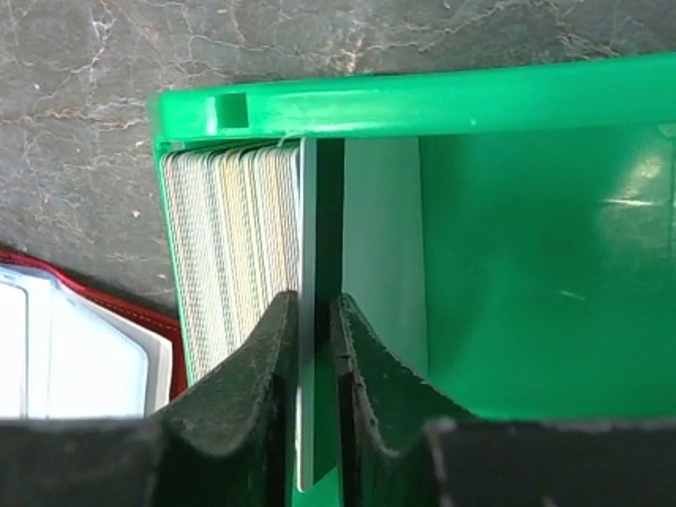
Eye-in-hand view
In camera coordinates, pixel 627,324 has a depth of 7.2 in.
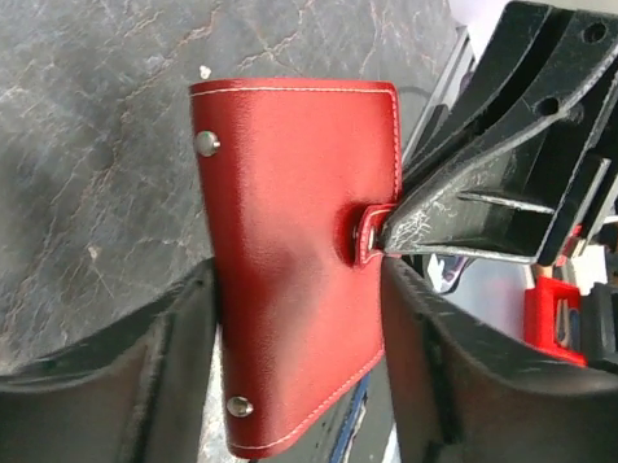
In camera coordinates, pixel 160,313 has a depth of 4.0 in.
